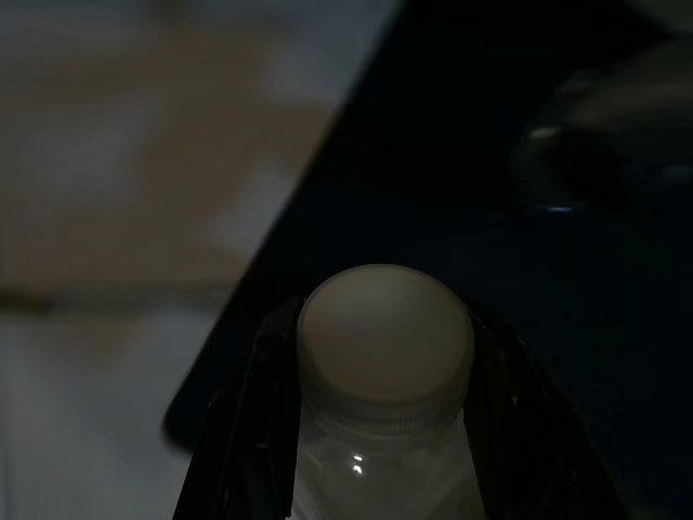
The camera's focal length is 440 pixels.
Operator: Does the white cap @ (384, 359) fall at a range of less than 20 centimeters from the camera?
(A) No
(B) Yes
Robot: B
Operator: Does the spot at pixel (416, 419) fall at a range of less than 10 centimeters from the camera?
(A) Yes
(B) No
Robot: A
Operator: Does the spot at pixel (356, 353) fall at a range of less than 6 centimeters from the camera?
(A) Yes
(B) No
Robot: B
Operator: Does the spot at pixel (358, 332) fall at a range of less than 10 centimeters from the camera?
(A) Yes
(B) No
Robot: A
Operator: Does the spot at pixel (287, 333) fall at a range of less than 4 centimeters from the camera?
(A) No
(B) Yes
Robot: A
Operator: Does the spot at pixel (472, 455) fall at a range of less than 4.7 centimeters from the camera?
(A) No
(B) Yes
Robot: A
